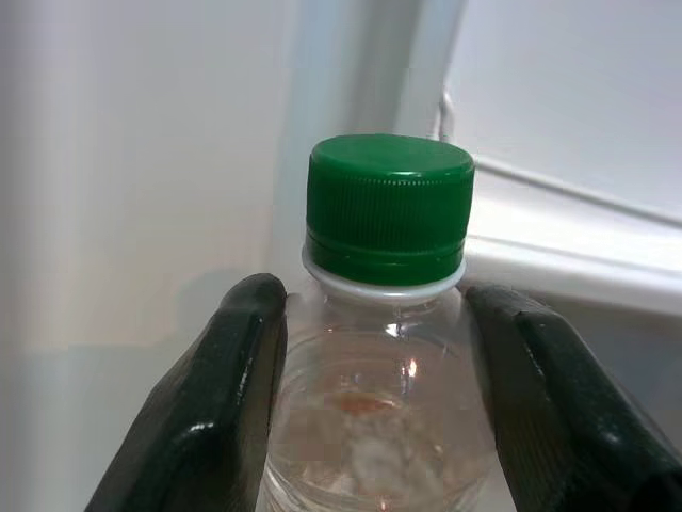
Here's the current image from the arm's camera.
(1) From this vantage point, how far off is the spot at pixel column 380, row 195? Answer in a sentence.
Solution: The estimated depth of the spot at pixel column 380, row 195 from the camera is 6.8 centimeters.
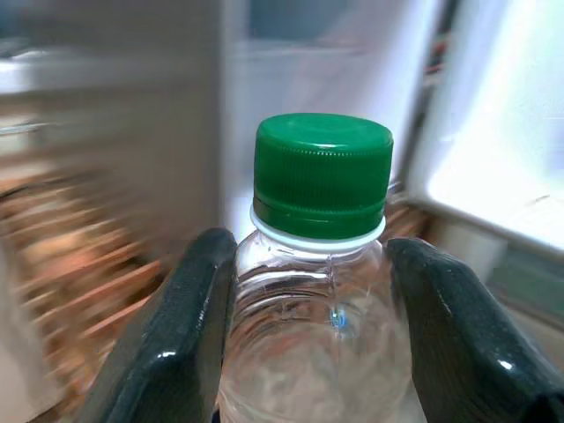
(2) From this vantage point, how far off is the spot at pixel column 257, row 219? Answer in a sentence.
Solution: The estimated depth of the spot at pixel column 257, row 219 from the camera is 8.4 centimeters.
